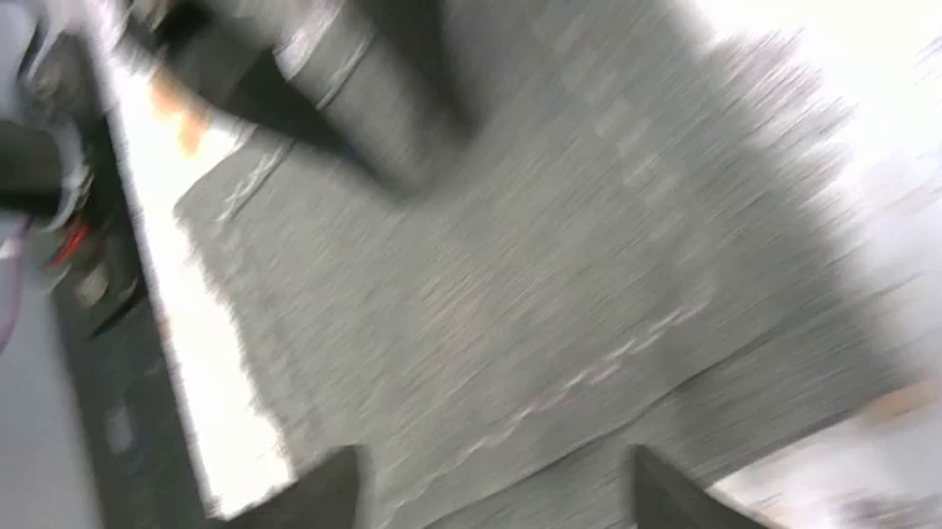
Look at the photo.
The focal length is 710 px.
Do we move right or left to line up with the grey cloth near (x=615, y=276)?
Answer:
right
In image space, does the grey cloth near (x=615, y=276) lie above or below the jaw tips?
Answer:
above
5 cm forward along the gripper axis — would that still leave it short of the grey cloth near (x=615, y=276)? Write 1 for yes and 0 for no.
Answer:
1
